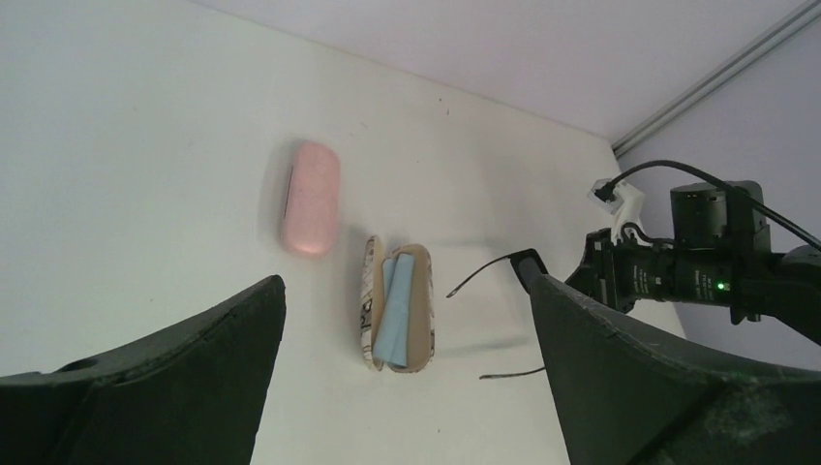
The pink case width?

6.0cm

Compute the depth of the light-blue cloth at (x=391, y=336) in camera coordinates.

48.3cm

